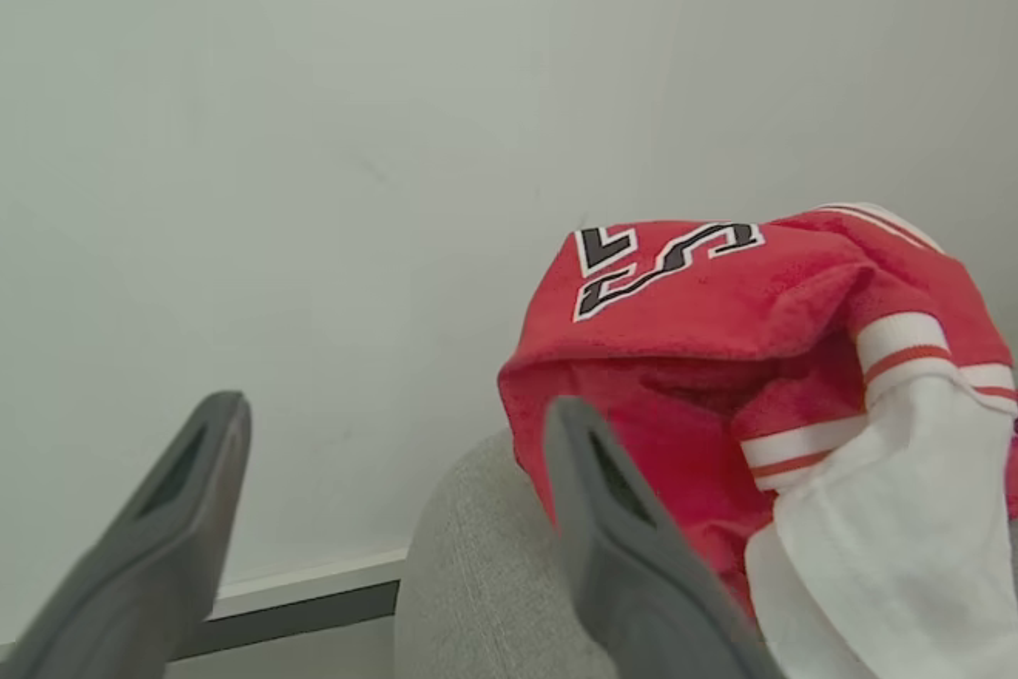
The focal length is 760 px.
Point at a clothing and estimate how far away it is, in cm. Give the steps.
Position in the image: (784, 349)
Edges: (562, 250), (1009, 563)
Span in pixels = √((1009 - 562)² + (563 - 250)²) = 546 px
Physical span ≈ 15.3 cm
Distance from the camera = focal length · physical span / span in pixels = 760 · 15.3 / 546 = 21.3 cm
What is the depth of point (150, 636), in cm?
7.9
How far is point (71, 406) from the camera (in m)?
0.577
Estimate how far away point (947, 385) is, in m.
0.181
